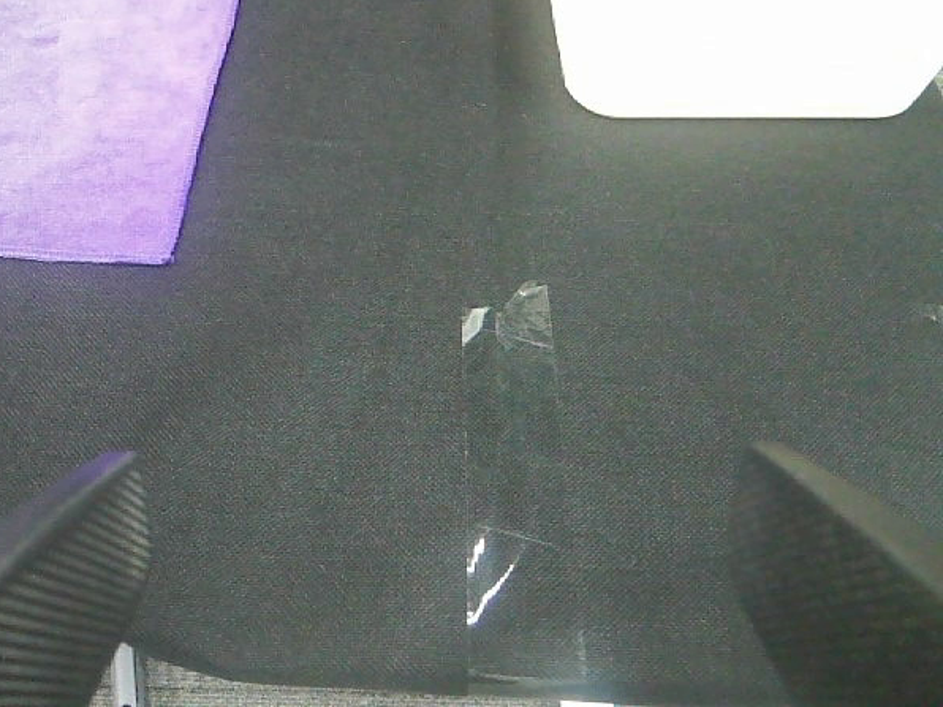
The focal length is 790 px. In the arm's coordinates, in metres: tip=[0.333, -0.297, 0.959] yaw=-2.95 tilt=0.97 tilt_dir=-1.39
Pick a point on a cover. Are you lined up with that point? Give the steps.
Cover: pixel (515, 484)
Spot straight below the gripper: below the picture
Offset right in the picture ≈ 0.040 m
Offset up in the picture ≈ 0.086 m
Picture right, in the arm's axes = (cos(yaw), sin(yaw)) = (cos(-2.95), sin(-2.95)) = (-0.982, -0.190)
Picture up, in the arm's axes = (-sin(yaw), cos(yaw)) = (0.190, -0.982)
Move = offset right × picture right + offset up × picture up = 0.040 × (-0.982, -0.190) + 0.086 × (0.190, -0.982) = (-0.023, -0.092) m
Goal = tip + move = (0.333, -0.297) + (-0.023, -0.092) = (0.310, -0.389) m
Length of the move = √((-0.023)² + (-0.092)²) = 0.095 m
Lined up (within 0.02 m)? 0.095 ≥ 0.02, so no
